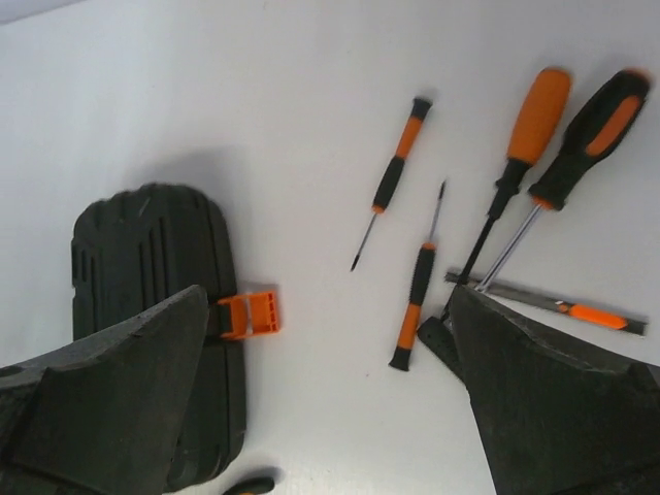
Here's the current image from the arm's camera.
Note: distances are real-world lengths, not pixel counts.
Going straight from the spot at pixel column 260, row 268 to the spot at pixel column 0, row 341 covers 0.384 metres.
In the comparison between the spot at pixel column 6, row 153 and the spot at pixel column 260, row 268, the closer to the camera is the spot at pixel column 260, row 268.
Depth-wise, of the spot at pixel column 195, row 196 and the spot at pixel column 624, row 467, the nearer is the spot at pixel column 624, row 467.
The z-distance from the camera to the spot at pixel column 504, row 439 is 0.104 metres.
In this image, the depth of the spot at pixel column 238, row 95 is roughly 0.401 metres.
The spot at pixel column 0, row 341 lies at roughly 0.495 metres from the camera.
